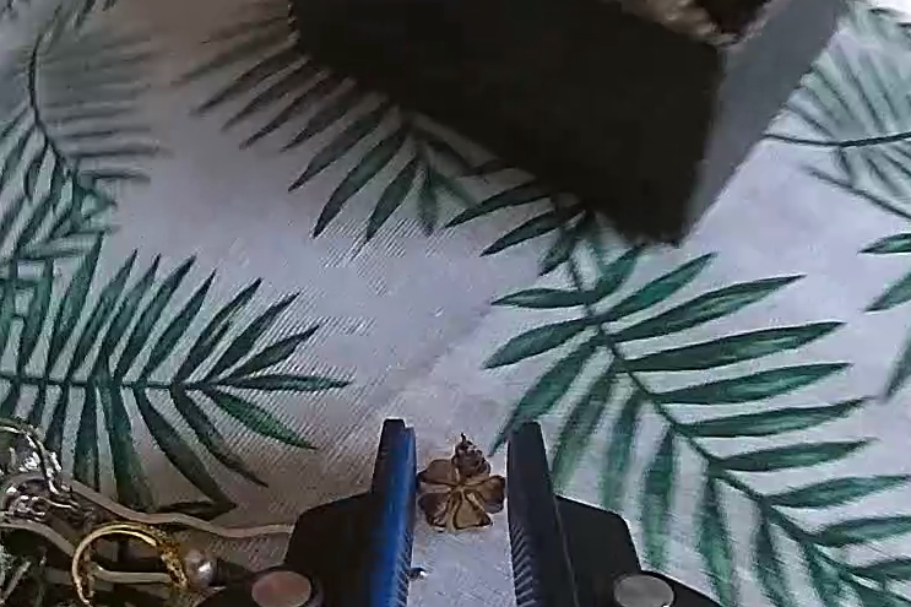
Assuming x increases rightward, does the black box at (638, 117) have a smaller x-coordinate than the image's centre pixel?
no
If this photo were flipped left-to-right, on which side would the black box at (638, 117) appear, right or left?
left
